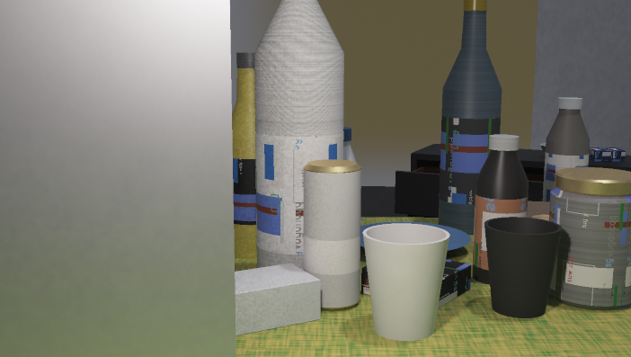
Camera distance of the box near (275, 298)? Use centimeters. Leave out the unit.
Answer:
64.8
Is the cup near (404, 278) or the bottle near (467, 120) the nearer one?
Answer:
cup
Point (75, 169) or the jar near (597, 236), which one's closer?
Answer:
point (75, 169)
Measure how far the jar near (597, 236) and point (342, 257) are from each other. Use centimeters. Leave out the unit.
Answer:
23.2
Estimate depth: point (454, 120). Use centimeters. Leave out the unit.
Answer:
95.8
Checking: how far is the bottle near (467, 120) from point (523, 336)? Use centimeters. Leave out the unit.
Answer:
37.9
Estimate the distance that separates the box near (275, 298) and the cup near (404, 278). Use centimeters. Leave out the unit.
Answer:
11.5
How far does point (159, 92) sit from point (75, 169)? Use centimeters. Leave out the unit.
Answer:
5.3
